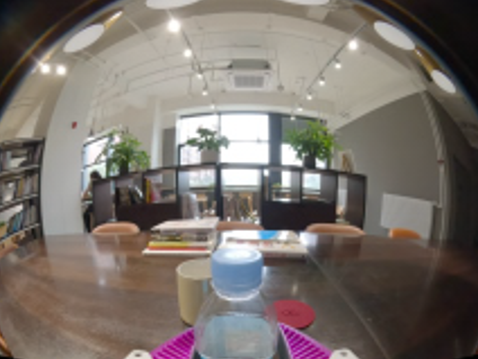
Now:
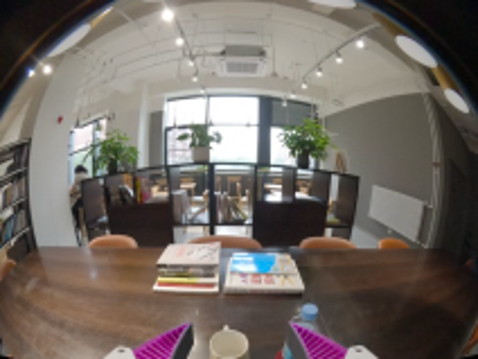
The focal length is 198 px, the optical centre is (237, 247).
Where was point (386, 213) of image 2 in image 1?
[397, 220]
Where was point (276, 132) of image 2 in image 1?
[286, 147]
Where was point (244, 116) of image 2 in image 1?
[255, 133]
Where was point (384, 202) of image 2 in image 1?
[395, 209]
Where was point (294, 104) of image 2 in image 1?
[302, 120]
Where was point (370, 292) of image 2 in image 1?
[384, 261]
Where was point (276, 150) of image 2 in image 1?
hidden
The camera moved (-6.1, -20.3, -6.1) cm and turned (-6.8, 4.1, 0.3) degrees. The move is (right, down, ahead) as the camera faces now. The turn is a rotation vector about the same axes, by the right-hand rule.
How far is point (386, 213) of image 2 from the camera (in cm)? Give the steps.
Same point in image 1: (397, 220)
Lens distortion: too large to triangulate
Depth: about 292.7 cm
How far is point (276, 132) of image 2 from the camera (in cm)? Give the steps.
Same point in image 1: (286, 147)
Lens distortion: too large to triangulate
Depth: about 538.3 cm
